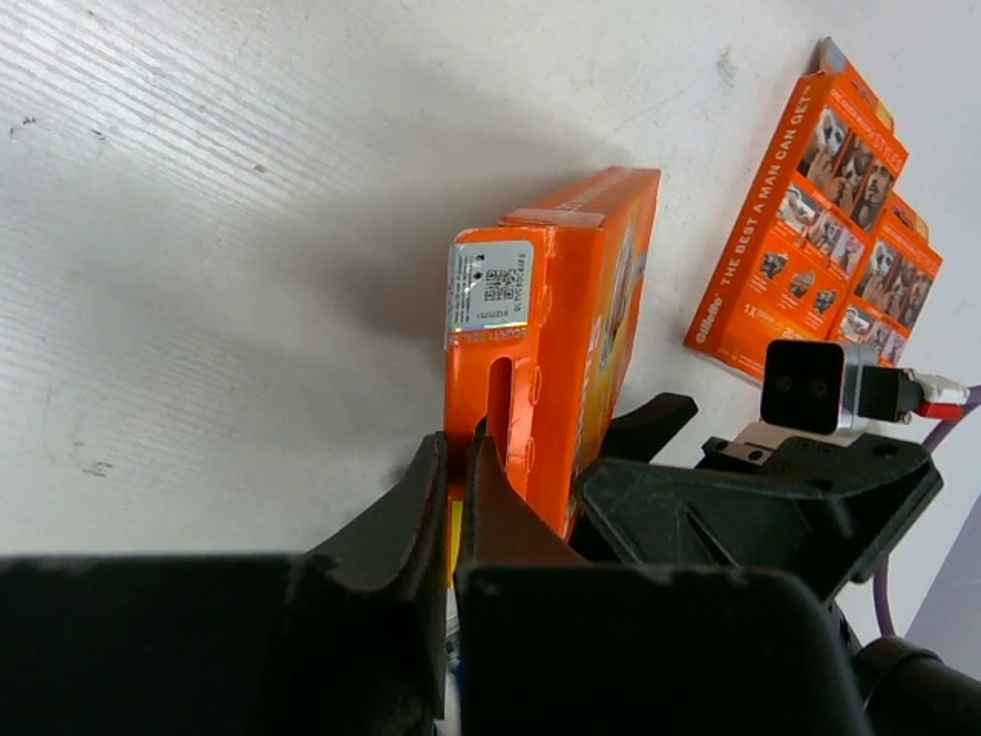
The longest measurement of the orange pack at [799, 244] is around 19.6 centimetres.
